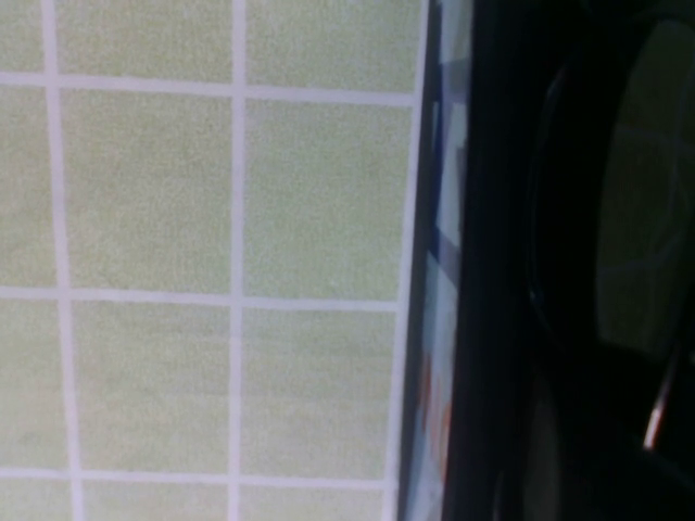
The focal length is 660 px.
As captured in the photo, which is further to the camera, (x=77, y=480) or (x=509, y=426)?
(x=77, y=480)

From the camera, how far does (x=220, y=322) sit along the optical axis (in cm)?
15.7

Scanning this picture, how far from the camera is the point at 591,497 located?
0.227 feet

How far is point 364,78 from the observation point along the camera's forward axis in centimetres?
14.3

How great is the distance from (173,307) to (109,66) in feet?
0.181

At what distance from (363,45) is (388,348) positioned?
0.070 meters

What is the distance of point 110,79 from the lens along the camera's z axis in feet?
0.469

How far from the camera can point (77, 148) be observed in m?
0.147

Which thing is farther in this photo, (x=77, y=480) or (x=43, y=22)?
(x=77, y=480)

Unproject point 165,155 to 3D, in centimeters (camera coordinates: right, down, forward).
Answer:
(-4.0, -2.6, 14.7)

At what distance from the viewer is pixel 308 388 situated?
162 mm

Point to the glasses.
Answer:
(640,195)

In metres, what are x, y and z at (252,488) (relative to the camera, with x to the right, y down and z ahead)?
(-0.024, 0.055, 0.169)

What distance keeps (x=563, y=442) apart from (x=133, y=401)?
4.43 inches

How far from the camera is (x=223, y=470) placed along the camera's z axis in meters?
0.168

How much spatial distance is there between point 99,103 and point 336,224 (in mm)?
58

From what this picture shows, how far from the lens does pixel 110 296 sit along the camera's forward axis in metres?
0.155

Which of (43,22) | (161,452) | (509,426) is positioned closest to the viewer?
(509,426)
